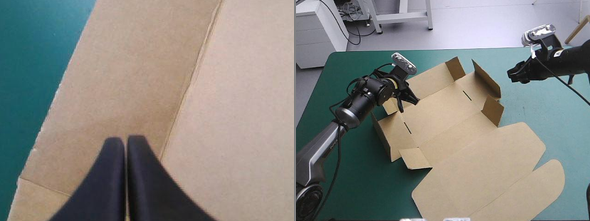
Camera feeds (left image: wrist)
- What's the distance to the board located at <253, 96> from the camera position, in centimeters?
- 28cm.
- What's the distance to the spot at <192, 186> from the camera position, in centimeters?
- 28cm.
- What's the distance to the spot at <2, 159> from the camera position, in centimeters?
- 34cm.
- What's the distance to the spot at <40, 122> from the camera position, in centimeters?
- 34cm.
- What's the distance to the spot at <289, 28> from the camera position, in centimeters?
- 28cm.
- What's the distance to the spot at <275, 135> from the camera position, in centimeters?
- 27cm.
